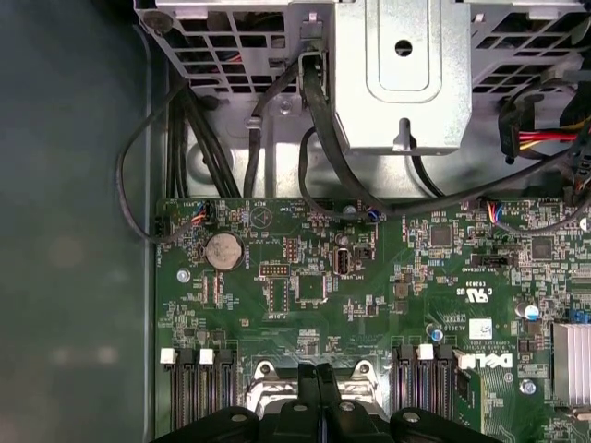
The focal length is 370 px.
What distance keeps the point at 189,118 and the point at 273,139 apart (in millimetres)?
51

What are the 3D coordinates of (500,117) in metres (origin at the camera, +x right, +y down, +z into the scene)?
(0.100, -0.053, 0.177)

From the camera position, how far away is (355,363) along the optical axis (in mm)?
205

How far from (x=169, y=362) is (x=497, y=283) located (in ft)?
0.608

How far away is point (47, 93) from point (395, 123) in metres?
0.118

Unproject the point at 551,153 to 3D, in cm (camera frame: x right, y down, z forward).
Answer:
(14.4, -4.1, 20.4)

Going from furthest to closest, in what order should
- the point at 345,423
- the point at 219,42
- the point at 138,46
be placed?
the point at 138,46 → the point at 219,42 → the point at 345,423

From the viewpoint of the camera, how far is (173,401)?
20.2 cm

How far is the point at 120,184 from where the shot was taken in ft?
0.550

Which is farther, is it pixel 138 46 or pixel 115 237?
pixel 138 46

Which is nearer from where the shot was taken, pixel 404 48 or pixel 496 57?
pixel 404 48

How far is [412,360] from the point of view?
196 mm

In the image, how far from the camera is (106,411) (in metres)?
0.159

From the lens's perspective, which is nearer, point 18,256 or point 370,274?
point 18,256

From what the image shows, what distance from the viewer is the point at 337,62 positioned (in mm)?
128

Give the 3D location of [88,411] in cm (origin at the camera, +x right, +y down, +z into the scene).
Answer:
(-8.3, 7.4, 14.5)

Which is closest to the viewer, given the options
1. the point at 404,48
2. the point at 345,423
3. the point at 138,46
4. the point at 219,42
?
the point at 345,423

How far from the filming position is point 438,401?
197 mm

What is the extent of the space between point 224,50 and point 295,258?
11.2 cm

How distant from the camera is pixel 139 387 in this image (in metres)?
0.193

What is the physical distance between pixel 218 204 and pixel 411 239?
11.2cm

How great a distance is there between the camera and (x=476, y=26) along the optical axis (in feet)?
0.473

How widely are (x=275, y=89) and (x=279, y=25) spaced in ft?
0.177
